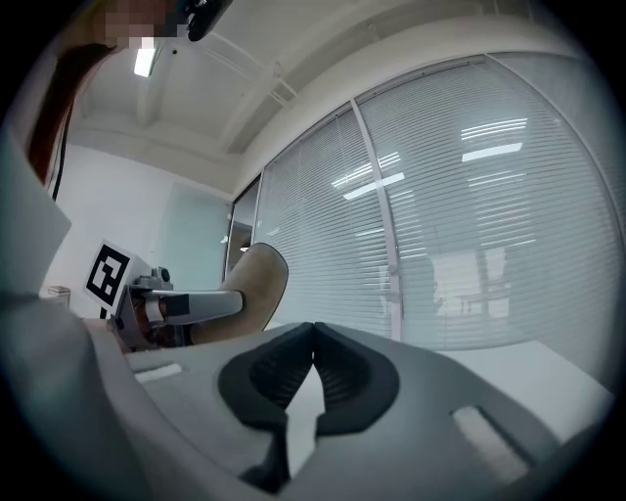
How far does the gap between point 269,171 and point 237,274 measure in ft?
4.994

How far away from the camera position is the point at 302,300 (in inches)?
30.96

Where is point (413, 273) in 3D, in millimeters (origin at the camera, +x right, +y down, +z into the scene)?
(353, 90, 469)

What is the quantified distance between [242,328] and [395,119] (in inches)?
41.11

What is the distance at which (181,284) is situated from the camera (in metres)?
1.396

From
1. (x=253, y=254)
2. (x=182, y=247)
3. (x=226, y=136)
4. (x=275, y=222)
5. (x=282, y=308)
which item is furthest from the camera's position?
(x=226, y=136)

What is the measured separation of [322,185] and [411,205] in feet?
1.748

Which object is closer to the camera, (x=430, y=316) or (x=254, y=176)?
(x=430, y=316)

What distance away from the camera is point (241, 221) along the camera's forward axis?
83.52 inches

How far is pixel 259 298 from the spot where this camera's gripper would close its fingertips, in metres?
0.100

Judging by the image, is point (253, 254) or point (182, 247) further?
point (182, 247)

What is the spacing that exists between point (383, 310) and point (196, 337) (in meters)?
0.574

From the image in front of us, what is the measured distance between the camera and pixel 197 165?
71.75 inches

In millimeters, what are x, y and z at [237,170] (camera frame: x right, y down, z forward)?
(-1424, -1425, 2333)

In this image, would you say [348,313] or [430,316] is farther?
[348,313]

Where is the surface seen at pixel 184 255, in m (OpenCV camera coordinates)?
(-1.616, 0.092, 1.471)

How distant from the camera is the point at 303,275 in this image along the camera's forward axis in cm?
81.8

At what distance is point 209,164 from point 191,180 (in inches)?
23.34

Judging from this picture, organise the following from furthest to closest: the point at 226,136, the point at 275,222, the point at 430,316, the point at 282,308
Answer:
the point at 226,136 > the point at 275,222 > the point at 282,308 > the point at 430,316

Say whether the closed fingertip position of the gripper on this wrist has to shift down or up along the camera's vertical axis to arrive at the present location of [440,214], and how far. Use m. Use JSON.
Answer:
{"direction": "up", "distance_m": 0.175}

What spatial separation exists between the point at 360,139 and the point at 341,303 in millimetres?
904

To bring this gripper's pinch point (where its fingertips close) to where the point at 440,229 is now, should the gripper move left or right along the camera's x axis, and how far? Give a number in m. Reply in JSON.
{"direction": "right", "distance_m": 0.452}

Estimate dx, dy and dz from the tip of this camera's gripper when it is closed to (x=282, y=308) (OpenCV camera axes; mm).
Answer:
(-200, 327, 772)

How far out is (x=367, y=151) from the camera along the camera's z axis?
2.218 ft

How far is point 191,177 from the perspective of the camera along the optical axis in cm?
174.0

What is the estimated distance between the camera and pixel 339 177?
2.558ft

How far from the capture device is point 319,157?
0.939 metres
